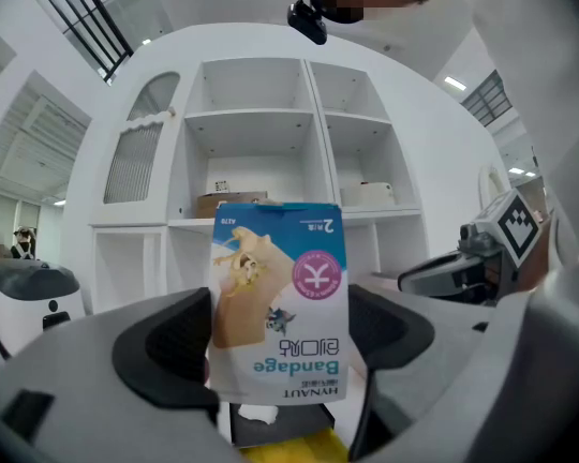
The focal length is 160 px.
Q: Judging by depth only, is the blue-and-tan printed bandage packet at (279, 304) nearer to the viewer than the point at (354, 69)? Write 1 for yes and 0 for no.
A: 1
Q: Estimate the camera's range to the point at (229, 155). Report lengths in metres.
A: 0.57 metres
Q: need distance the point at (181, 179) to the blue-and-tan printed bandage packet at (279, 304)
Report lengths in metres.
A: 0.45 metres
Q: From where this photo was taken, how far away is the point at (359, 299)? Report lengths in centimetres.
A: 8 centimetres
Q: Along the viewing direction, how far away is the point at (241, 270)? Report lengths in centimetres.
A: 9 centimetres
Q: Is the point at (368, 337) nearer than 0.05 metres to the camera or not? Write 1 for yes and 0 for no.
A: 0
